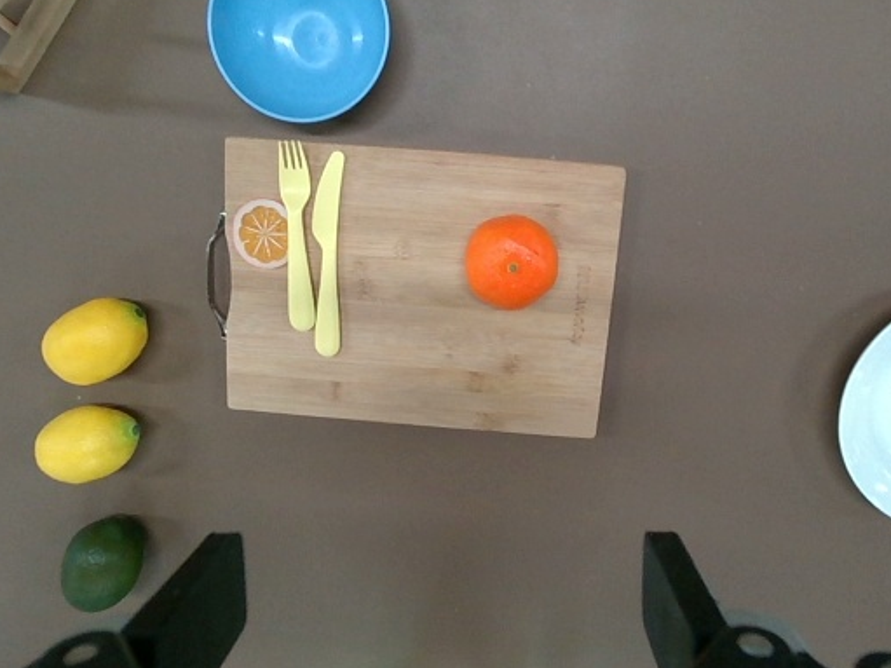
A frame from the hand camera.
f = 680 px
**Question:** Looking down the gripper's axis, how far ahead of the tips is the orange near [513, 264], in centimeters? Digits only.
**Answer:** 35.3

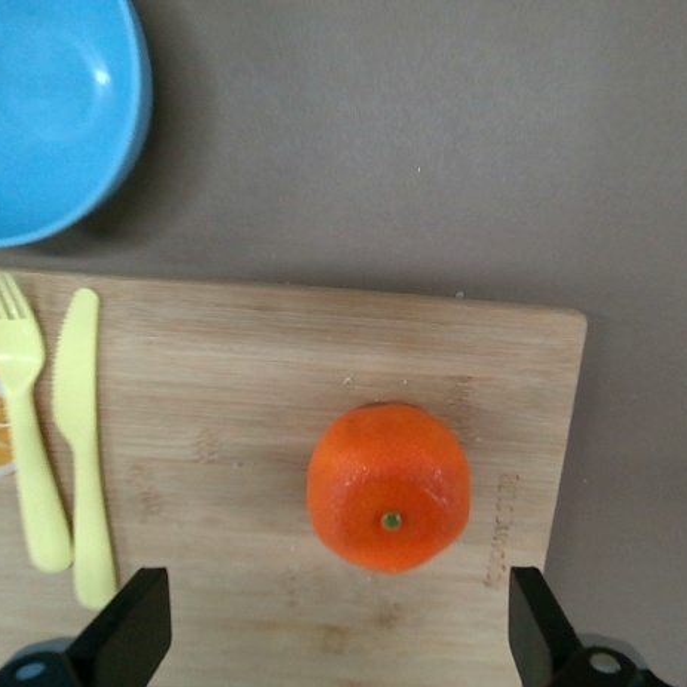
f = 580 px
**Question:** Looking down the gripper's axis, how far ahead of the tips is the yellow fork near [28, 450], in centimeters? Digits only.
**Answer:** 11.9

